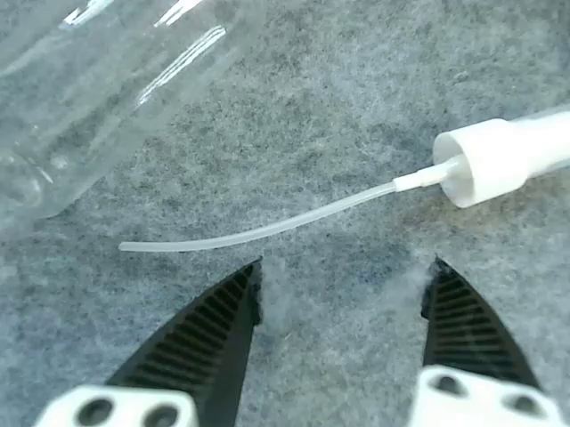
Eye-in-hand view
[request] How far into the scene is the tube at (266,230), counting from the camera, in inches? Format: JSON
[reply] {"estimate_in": 5.2}
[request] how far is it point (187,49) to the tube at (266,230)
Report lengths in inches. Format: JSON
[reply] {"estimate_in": 2.6}
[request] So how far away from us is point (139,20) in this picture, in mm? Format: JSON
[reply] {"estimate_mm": 137}
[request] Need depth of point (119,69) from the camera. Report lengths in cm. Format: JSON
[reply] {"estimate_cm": 13.7}
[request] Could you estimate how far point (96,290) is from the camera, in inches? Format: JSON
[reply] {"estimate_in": 5.3}
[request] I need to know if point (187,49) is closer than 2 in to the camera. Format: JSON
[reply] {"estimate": false}
